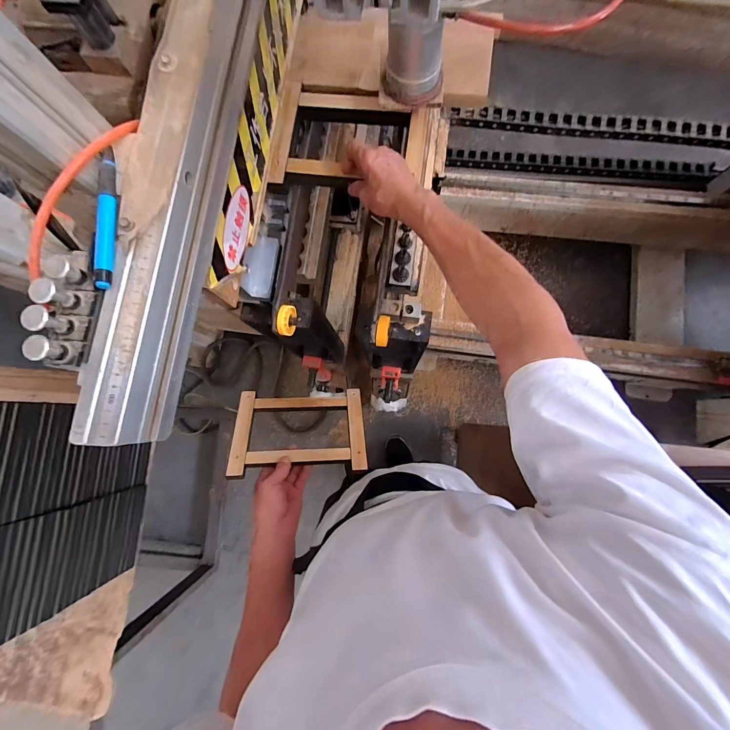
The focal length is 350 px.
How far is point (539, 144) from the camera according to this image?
5.271 feet

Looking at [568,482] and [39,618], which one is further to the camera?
[39,618]

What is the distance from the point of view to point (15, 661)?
2.706 ft

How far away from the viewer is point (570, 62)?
170.1 centimetres

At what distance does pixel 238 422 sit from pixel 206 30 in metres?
0.537

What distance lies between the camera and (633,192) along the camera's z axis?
130.3 centimetres

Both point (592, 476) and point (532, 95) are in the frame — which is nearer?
point (592, 476)

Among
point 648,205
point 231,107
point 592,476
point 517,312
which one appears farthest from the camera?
point 648,205

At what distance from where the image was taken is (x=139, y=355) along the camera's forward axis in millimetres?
295

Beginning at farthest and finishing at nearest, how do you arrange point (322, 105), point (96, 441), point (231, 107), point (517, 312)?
point (322, 105), point (231, 107), point (517, 312), point (96, 441)

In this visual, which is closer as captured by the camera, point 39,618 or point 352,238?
point 39,618

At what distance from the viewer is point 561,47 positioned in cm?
167.4

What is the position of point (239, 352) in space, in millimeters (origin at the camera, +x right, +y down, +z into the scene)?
(-578, -59, 1600)

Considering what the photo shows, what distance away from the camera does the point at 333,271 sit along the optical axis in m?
1.042

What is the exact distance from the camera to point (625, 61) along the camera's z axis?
5.147 ft

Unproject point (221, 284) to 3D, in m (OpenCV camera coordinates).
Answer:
(-0.167, -0.094, 0.407)

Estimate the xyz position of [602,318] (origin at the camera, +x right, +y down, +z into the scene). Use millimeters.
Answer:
(1022, -198, 1495)

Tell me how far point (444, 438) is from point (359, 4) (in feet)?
4.715

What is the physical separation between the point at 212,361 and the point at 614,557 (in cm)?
161.6

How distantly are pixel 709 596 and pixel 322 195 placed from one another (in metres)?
0.776

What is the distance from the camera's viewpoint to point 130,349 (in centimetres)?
28.8

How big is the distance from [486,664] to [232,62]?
55.9 centimetres

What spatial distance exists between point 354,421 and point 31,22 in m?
0.919
